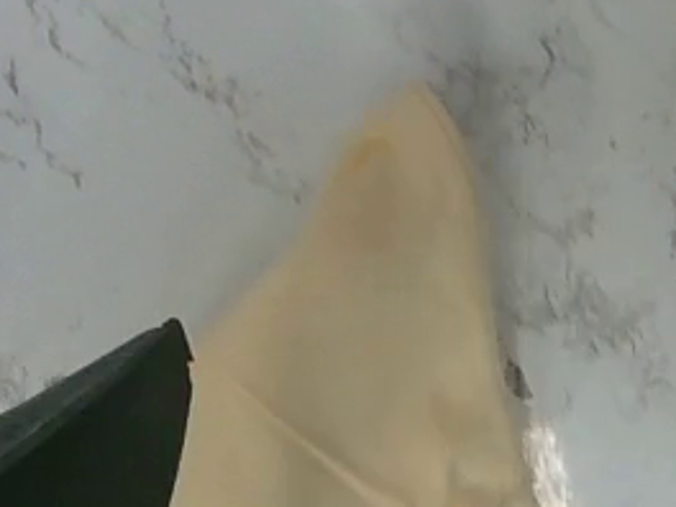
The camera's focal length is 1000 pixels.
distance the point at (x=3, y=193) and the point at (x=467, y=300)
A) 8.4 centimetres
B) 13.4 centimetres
B) 13.4 centimetres
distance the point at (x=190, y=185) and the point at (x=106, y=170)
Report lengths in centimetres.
2.4 centimetres
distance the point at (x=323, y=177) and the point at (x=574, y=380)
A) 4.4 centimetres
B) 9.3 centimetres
B) 9.3 centimetres
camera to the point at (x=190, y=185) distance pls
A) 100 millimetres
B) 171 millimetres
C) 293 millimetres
C) 293 millimetres
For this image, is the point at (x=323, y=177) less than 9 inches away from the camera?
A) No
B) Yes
A) No
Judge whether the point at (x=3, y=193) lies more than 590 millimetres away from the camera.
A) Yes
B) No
B) No
